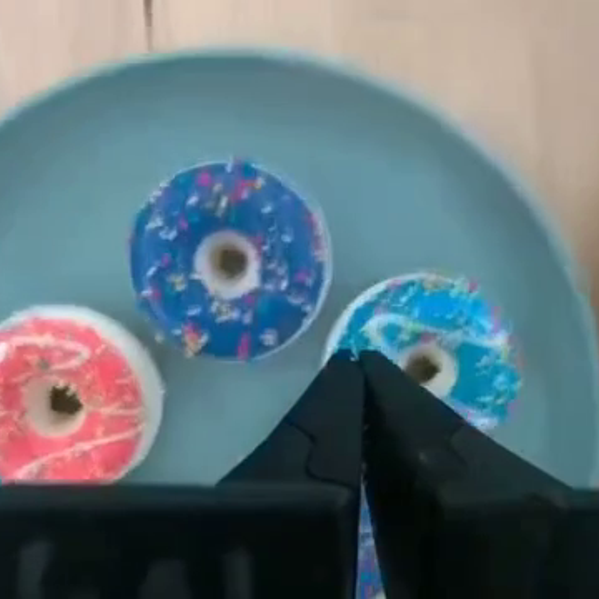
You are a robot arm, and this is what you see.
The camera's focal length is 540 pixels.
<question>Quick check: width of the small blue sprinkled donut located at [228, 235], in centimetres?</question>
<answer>roughly 4.5 cm</answer>
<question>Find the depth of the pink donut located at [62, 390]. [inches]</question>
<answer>roughly 5.0 in</answer>
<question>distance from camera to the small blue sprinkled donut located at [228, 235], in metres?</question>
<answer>roughly 0.124 m</answer>
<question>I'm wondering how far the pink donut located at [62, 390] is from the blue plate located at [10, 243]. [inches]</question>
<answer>roughly 1.5 in</answer>
